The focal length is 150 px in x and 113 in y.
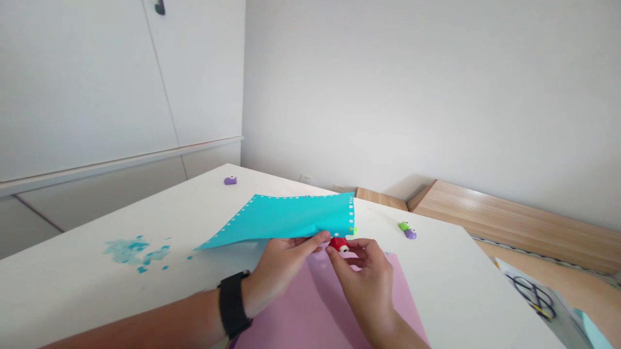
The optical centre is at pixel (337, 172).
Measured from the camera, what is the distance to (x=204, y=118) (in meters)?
1.673

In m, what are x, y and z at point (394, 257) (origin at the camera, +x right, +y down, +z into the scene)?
(0.151, 0.298, 0.397)

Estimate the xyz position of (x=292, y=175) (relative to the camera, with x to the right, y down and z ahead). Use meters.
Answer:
(-0.355, 0.036, 1.208)

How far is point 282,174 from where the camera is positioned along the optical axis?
119.3 centimetres

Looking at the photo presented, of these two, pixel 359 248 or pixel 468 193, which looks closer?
pixel 359 248

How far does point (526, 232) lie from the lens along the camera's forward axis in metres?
1.054

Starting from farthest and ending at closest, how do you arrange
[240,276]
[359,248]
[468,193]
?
[468,193] > [359,248] > [240,276]

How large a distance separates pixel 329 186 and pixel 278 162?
18.47 inches

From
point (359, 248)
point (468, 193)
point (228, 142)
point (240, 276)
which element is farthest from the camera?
point (468, 193)

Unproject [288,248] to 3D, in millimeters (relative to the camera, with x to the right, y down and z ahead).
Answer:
(-74, 157, 235)

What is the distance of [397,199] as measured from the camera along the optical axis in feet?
3.924

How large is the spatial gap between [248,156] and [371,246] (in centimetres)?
111.7

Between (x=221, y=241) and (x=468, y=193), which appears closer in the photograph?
(x=221, y=241)

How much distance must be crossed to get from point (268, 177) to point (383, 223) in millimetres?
460

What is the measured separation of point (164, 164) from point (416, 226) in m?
1.032

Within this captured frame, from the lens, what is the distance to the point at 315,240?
0.251 m

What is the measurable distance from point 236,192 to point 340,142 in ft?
2.627

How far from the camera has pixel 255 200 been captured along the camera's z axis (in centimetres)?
43.9

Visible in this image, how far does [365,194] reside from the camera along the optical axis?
1132 mm

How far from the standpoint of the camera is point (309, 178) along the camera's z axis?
4.050 feet

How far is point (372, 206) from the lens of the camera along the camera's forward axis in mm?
578

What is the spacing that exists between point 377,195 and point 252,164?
0.989 metres

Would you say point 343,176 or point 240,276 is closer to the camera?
point 240,276
